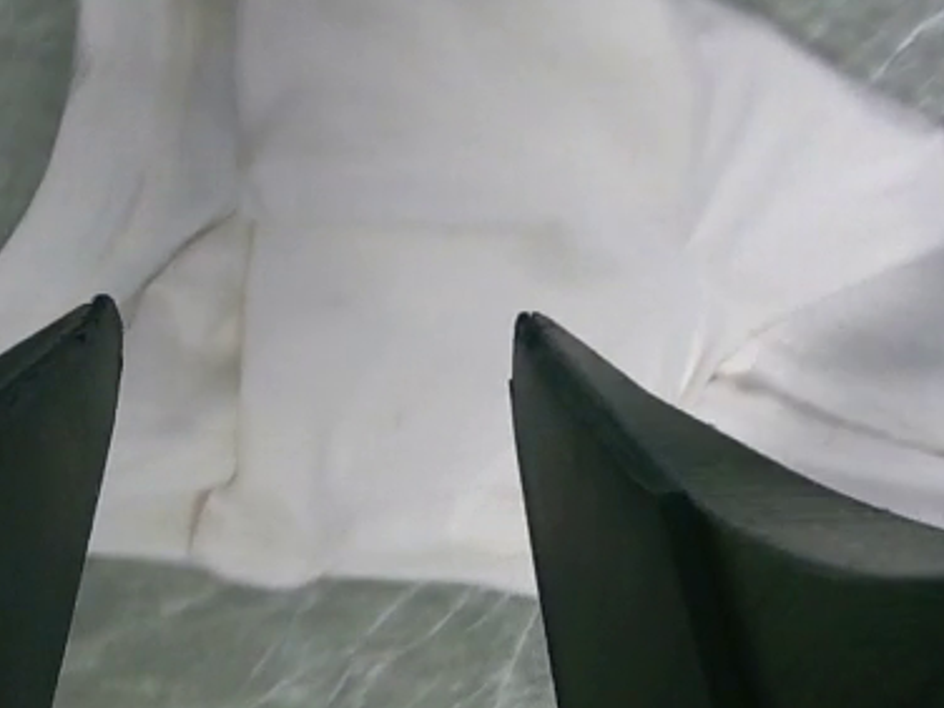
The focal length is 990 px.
Prompt: How far must the end effector move forward until its tips are level with the cloth located at 392,106? Answer in meters. Tell me briefly.
Response: Close to 0.119 meters.

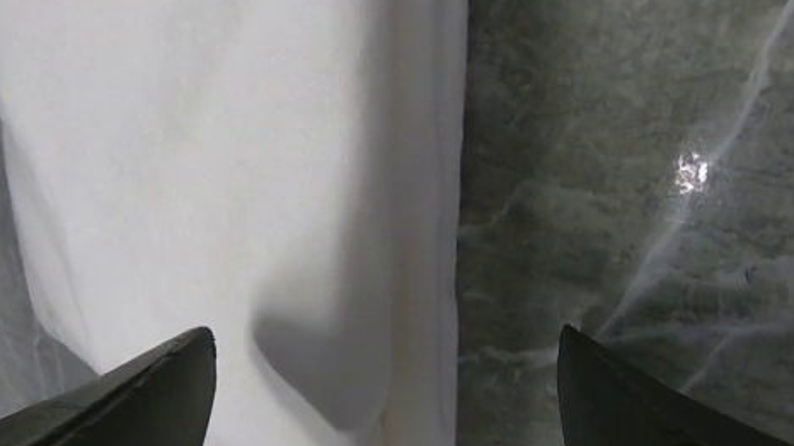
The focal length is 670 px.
Prompt: How far must the end effector move forward until its tips are level with the cloth located at 213,43? Answer in meters. Tell me briefly.
Response: Close to 0.038 meters.

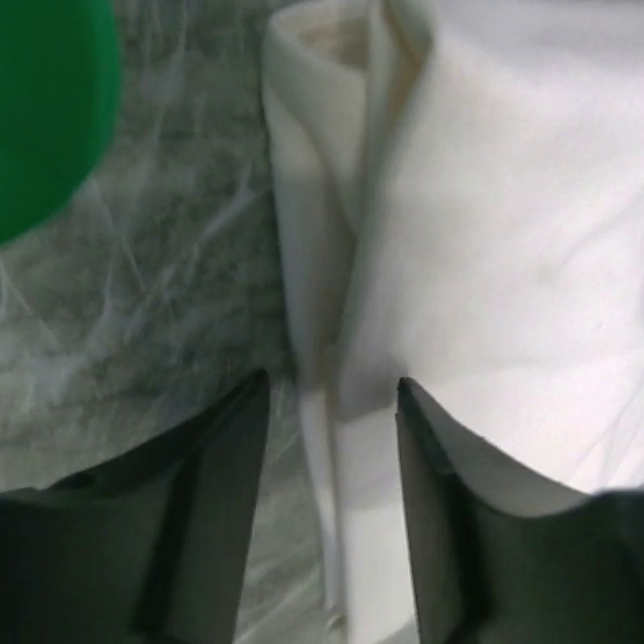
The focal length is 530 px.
Prompt: How far must the end effector move forward until its tips are level with the cloth located at 510,177? Answer in meters. Tell me briefly.
Response: Close to 0.031 meters.

